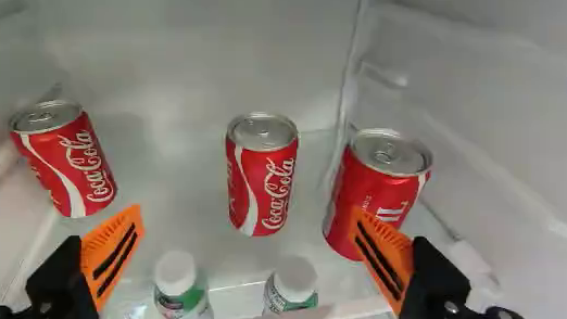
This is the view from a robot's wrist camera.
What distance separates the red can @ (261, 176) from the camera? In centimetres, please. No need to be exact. 20 centimetres from the camera.
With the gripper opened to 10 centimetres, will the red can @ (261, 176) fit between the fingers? yes
